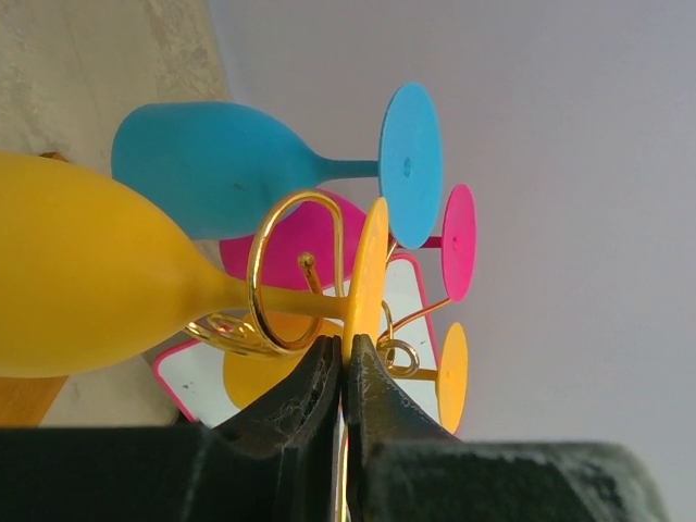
point <607, 420> vs point <582, 237> closest: point <582, 237>
point <45, 194> depth value: 144 millimeters
farther object (point <491, 145> | point <76, 70>): point <491, 145>
distant one of point <113, 346>, point <552, 20>: point <552, 20>
true distance point <552, 20> to point <607, 420>: 497 millimeters
